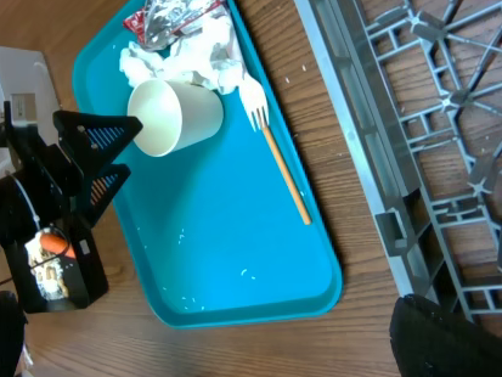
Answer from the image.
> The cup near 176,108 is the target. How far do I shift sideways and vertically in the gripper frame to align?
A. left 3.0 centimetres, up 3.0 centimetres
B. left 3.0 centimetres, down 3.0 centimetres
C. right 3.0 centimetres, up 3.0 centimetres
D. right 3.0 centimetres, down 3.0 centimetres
B.
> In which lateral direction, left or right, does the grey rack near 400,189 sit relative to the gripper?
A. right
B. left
A.
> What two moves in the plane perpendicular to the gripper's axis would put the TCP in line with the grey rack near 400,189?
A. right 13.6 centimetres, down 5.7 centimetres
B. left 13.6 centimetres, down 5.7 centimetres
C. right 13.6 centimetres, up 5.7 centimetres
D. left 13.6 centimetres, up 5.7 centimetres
A.
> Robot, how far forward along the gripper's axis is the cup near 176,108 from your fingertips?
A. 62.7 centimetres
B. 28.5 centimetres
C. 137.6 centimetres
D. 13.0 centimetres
B.
